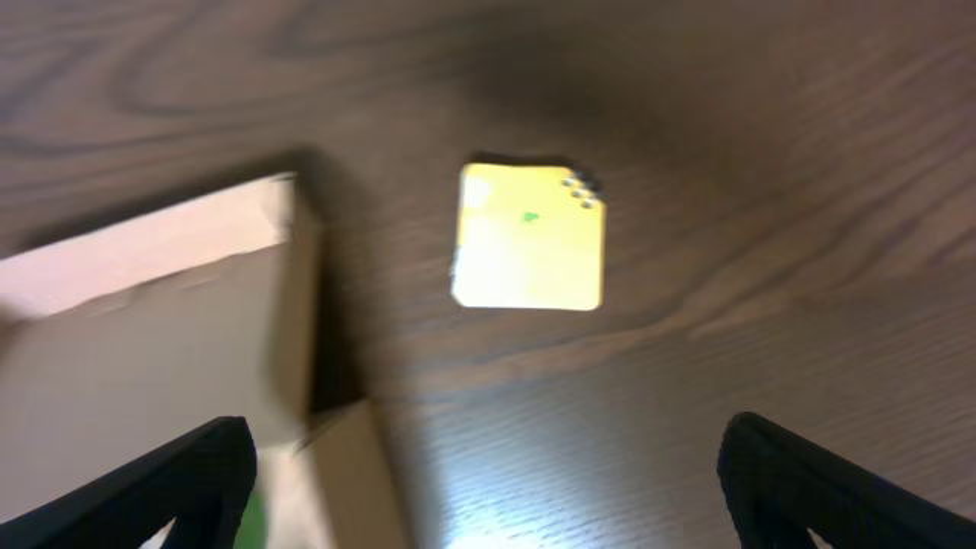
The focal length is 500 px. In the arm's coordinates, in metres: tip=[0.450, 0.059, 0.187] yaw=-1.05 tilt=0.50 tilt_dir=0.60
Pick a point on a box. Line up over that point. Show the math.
Box: at (168, 333)
Where the gripper would land: (499, 355)
Error right in the picture ≈ -0.174 m
Error up in the picture ≈ 0.013 m
Picture right, in the arm's axes = (cos(yaw), sin(yaw)) = (cos(-1.05), sin(-1.05)) = (0.498, -0.867)
Picture up, in the arm's axes = (-sin(yaw), cos(yaw)) = (0.867, 0.498)
Move = error right · picture right + error up · picture up = -0.174 · (0.498, -0.867) + 0.013 · (0.867, 0.498) = (-0.075, 0.157) m
Goal = tip + move = (0.450, 0.059) + (-0.075, 0.157) = (0.375, 0.216) m
Distance to move = √((-0.075)² + 0.157²) = 0.174 m
Lined up already (within 0.02 m)? 0.174 ≥ 0.02, so no
